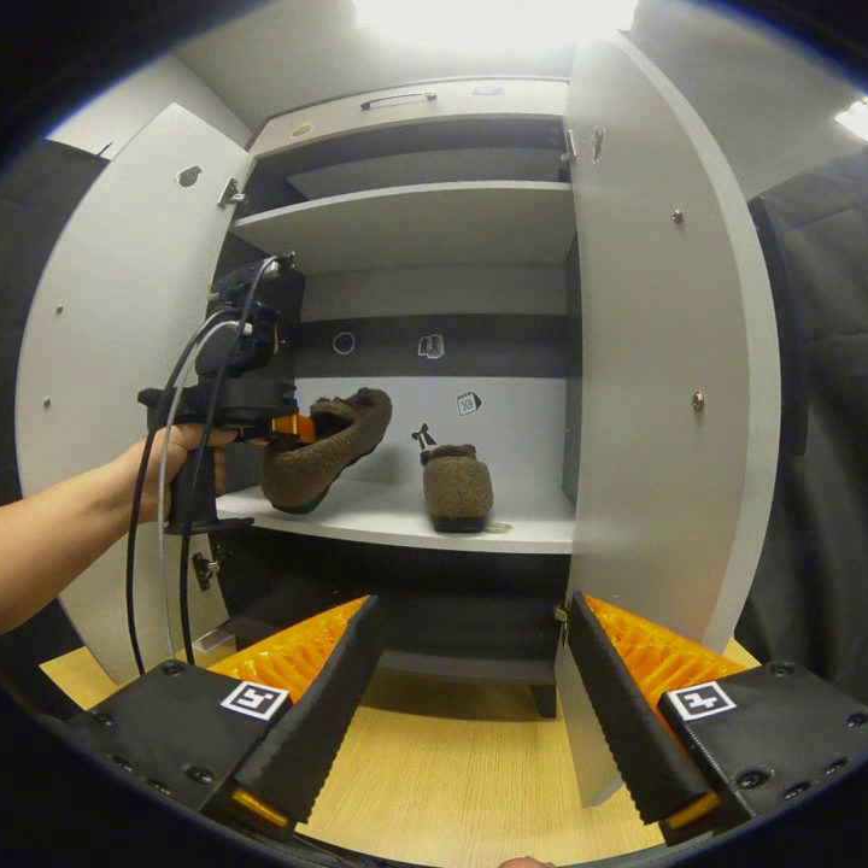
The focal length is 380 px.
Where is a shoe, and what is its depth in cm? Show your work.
Location: (457, 480)
Edges: (425, 492), (491, 486)
Apparent span = sqrt((491 - 425)**2 + (492 - 486)**2) = 66 px
Physical span ~ 7.1 cm
Depth = focal length * physical span / apparent span = 380 * 7.1 / 66 = 40.9 cm
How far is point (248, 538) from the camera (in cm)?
48.3
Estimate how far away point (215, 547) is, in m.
0.403
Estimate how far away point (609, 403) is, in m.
0.262
